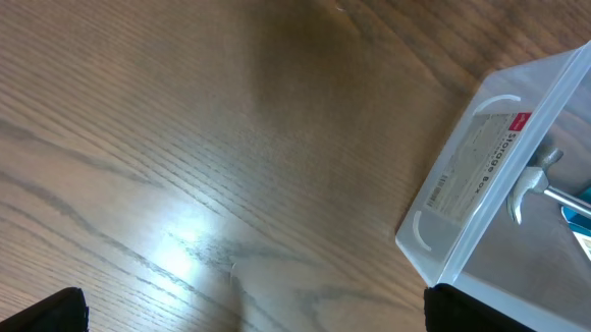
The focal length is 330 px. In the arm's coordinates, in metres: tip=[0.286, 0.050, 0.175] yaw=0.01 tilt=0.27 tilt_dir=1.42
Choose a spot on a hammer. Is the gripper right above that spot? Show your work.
Hammer: pixel (533, 182)
Going straight down, the gripper lands at: (256, 183)
Gap right in the picture ~ 0.226 m
Gap up in the picture ~ 0.004 m
Picture right, in the arm's axes = (cos(yaw), sin(yaw)) = (cos(0.01), sin(0.01)) = (1.000, 0.010)
Picture up, in the arm's axes = (-sin(yaw), cos(yaw)) = (-0.010, 1.000)
Move = gap right * picture right + gap up * picture up = 0.226 * (1.000, 0.010) + 0.004 * (-0.010, 1.000) = (0.226, 0.006) m
Target = tip + move = (0.286, 0.050) + (0.226, 0.006) = (0.512, 0.056) m
Length of the move = sqrt(0.226**2 + 0.006**2) = 0.226 m
Lined up (within 0.02 m)? 0.226 >= 0.02, so no
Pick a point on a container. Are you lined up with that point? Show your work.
Container: pixel (517, 265)
Going straight down, the gripper lands at: (256, 183)
Gap right in the picture ~ 0.239 m
Gap up in the picture ~ -0.076 m
Picture right, in the arm's axes = (cos(yaw), sin(yaw)) = (cos(0.01), sin(0.01)) = (1.000, 0.010)
Picture up, in the arm's axes = (-sin(yaw), cos(yaw)) = (-0.010, 1.000)
Move = gap right * picture right + gap up * picture up = 0.239 * (1.000, 0.010) + (-0.076) * (-0.010, 1.000) = (0.240, -0.074) m
Target = tip + move = (0.286, 0.050) + (0.240, -0.074) = (0.526, -0.024) m
Length of the move = sqrt(0.240**2 + (-0.074)**2) = 0.251 m
Lined up (within 0.02 m)? 0.251 >= 0.02, so no
